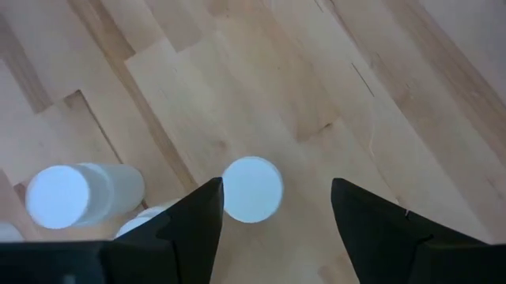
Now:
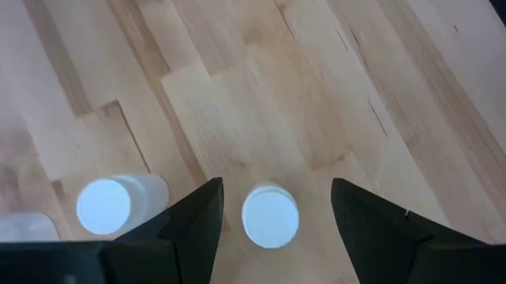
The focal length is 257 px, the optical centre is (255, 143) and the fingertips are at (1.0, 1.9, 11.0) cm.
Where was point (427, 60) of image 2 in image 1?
[408, 13]
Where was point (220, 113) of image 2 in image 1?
[192, 91]
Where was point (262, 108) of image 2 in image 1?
[237, 81]
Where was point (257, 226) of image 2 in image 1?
[235, 200]
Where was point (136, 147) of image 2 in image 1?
[104, 137]
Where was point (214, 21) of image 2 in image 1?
out of view
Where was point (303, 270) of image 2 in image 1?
[291, 244]
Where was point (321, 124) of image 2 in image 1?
[302, 91]
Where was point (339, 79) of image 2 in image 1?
[317, 41]
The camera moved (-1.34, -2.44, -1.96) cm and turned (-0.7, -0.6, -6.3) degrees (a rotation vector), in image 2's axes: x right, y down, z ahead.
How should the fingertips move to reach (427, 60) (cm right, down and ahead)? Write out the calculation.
In image 1: (408, 13)
Lens distortion: small
Corrected for the turn = (408, 13) rotated by (0.7, 0.6, 6.3) degrees = (426, 26)
Shift in y = 26 - 60 = -34 px
Pixels from centre = 26 - 143 = -117 px
Depth = (focal length · move down - pixels from centre · move ahead) / shift = (257 · (-2.44) - (-117) · (-1.96)) / (-34) = (-627.08 - 229.32) / (-34) = -856.4 / (-34) = 25.2 cm
Right of the camera ≈ 17.1 cm
Down from the camera ≈ -8.3 cm
Offset = (right, down, depth) - fingertips = (17.1, -8.3, 25.2) - (1.0, 1.9, 11.0) = (16.1, -10.2, 14.2) cm
Would the fingertips close on that exact spot? no
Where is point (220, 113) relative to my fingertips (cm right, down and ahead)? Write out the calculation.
In image 1: (192, 91)
Lens distortion: small
Corrected for the turn = (192, 91) rotated by (0.7, 0.6, 6.3) degrees = (201, 81)
Shift in y = 81 - 113 = -32 px
Pixels from centre = 81 - 143 = -62 px
Depth = (focal length · move down - pixels from centre · move ahead) / shift = (257 · (-2.44) - (-62) · (-1.96)) / (-32) = (-627.08 - 121.52) / (-32) = -748.6 / (-32) = 23.4 cm
Right of the camera = (x - centre x) · depth / focal length = (220 - 255) · 23.4 / 257 = -3.2 cm
Down from the camera = (y - centre y) · depth / focal length = (113 - 143) · 23.4 / 257 = -2.7 cm
Offset = (right, down, depth) - fingertips = (-3.2, -2.7, 23.4) - (1.0, 1.9, 11.0) = (-4.2, -4.6, 12.4) cm
Would the fingertips close on that exact spot? no
